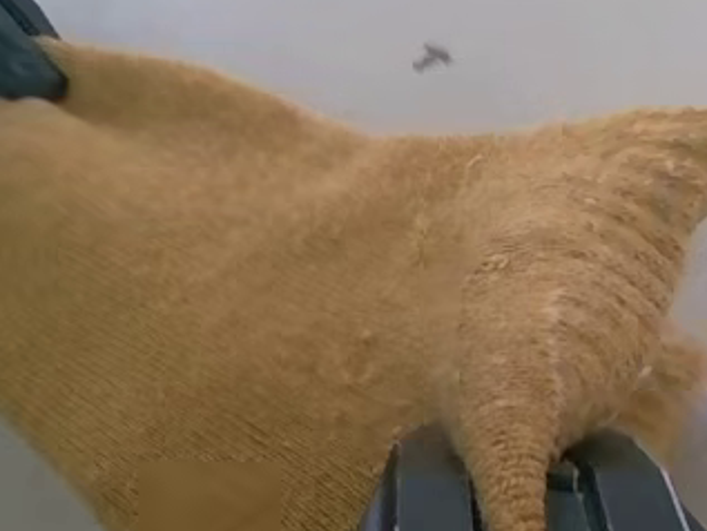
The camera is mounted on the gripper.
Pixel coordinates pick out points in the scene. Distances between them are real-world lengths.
- How far is pixel (x=88, y=108) from pixel (x=614, y=438)? Answer in a sentence.
- They're about 126 mm apart.
- Distance of pixel (x=201, y=90) from the lens? Answer in a sentence.
- I'd say 168 mm.
- Please report the distance between the lens and pixel (x=607, y=179). Tell me briefly.
- About 104 mm.
- please estimate depth for pixel (x=18, y=402)
Tell me briefly.
- Somewhere near 135 mm.
- For this image, determine the depth of pixel (x=614, y=438). Answer in a sentence.
- The camera is 79 mm from pixel (x=614, y=438).
